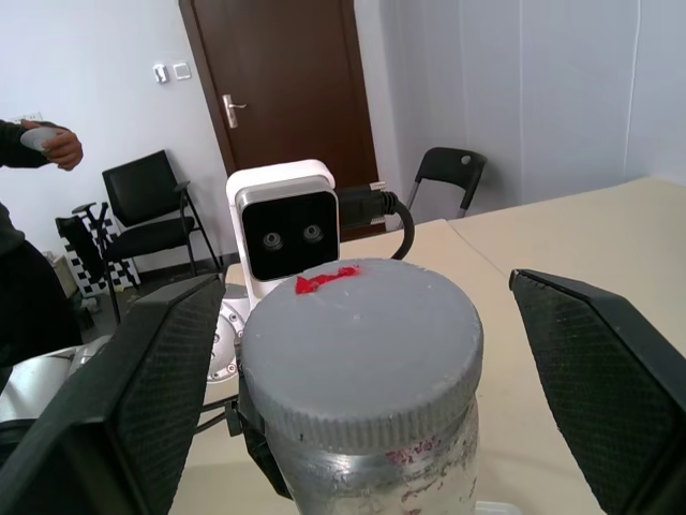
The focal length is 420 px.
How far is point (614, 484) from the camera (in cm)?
6.8
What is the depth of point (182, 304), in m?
0.080
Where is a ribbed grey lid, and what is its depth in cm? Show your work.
Position in the image: (360, 365)
Endpoints: (243, 356), (481, 356)
Span in the image = 481 − 243 = 238 px
Real span ≈ 4.2 cm
Distance from the camera = focal length × real span ÷ span in the image = 420 × 4.2 ÷ 238 = 7.4 cm
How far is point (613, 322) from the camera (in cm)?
6.9
